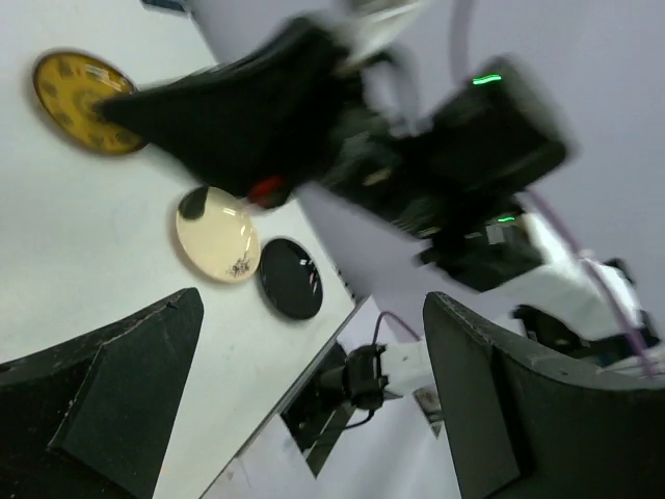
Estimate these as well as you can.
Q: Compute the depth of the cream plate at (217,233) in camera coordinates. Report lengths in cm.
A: 61.7 cm.
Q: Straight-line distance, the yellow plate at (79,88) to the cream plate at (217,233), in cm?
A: 25.8 cm.
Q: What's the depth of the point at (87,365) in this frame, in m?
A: 0.081 m.
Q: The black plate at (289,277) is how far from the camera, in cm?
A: 70.6 cm.
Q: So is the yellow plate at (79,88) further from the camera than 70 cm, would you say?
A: No.
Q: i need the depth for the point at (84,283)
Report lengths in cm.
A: 44.1 cm.
